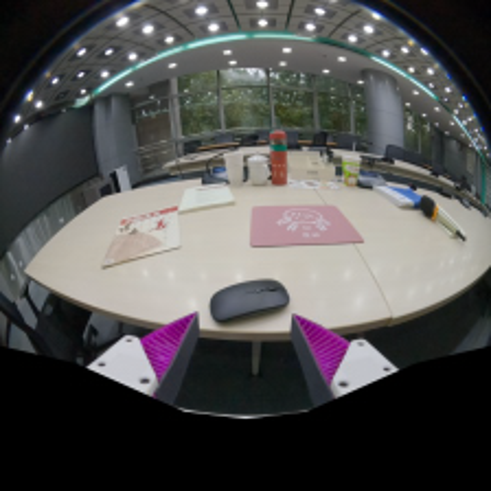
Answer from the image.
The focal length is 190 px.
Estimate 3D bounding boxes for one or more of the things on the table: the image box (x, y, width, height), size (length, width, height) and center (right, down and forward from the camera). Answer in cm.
black computer mouse: [210, 278, 79, 44], [10.6, 5.3, 2.1], [0.6, 7.9, 26.1] cm

